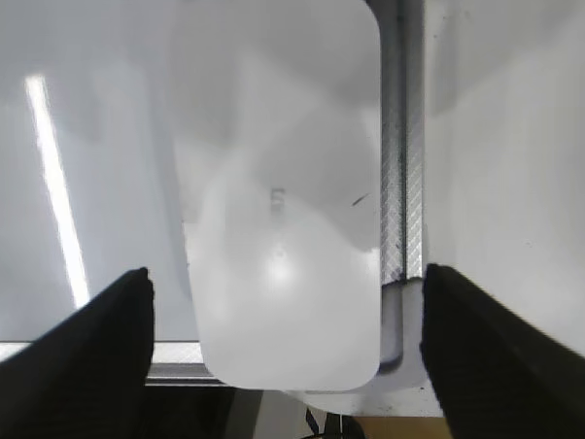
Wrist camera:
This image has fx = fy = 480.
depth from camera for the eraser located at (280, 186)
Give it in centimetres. About 14.6 centimetres
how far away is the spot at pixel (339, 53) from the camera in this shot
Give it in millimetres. About 135 millimetres
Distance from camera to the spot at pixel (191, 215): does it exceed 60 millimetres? Yes
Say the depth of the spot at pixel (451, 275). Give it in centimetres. About 11.1 centimetres
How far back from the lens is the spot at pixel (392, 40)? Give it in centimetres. About 15.7 centimetres
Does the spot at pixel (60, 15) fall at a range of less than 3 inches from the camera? No
